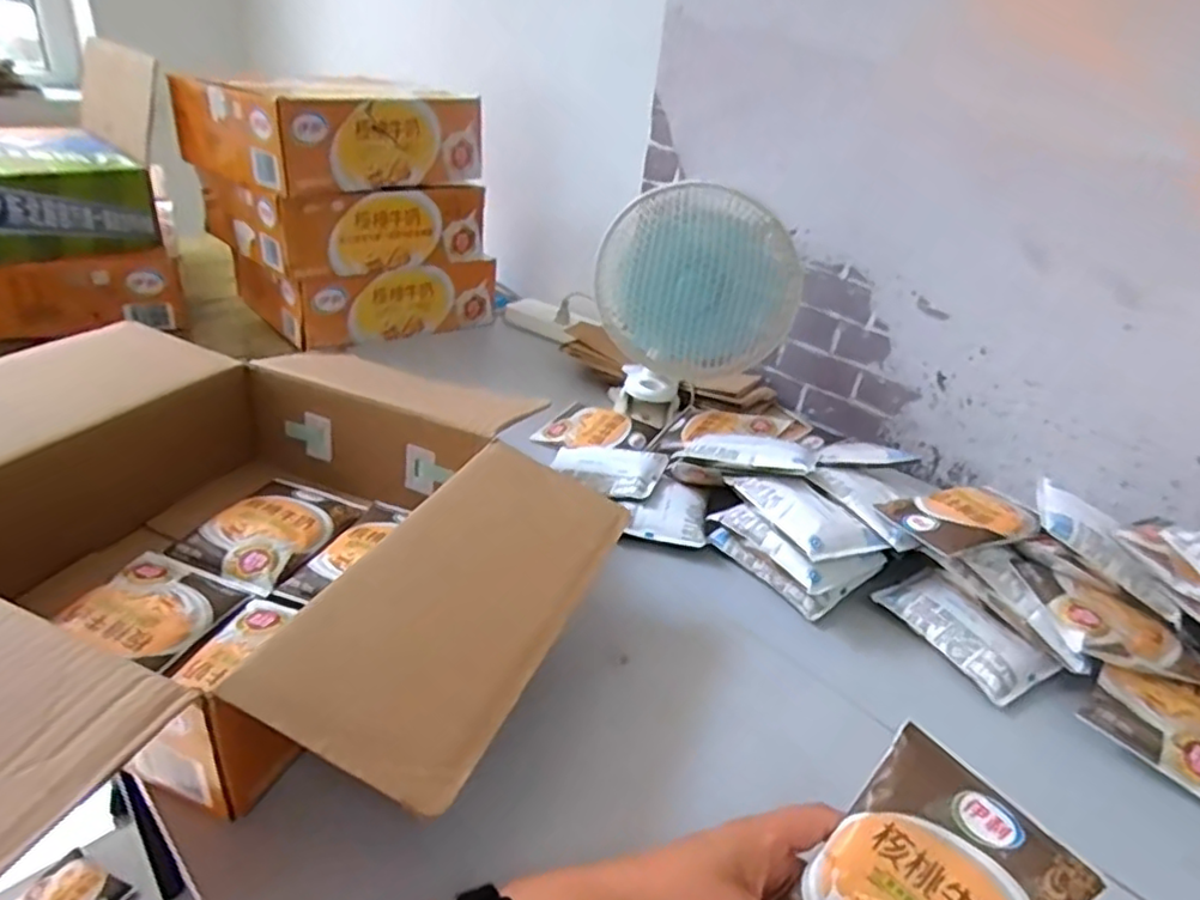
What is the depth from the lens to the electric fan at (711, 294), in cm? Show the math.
Opposite edges: (594, 278), (803, 278)
Physical size across the line of sight ≈ 24.2 cm
Size in pixels = 803 - 594 = 209 px
Focal length ≈ 730 px
Distance from the camera = focal length × physical size / size in pixels = 730 × 24.2 / 209 = 84.5 cm
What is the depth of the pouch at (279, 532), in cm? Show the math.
Opposite edges: (168, 553), (366, 507)
Physical size across the line of sight ≈ 17.3 cm
Size in pixels = √((366 - 168)² + (553 - 507)²) = 203 px
Distance from the camera = focal length × physical size / size in pixels = 730 × 17.3 / 203 = 62.2 cm
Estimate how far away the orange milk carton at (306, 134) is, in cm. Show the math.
Opposite edges: (176, 134), (480, 140)
Physical size across the line of sight ≈ 40.8 cm
Size in pixels = √((480 - 176)² + (140 - 134)²) = 304 px
Distance from the camera = focal length × physical size / size in pixels = 730 × 40.8 / 304 = 98.0 cm
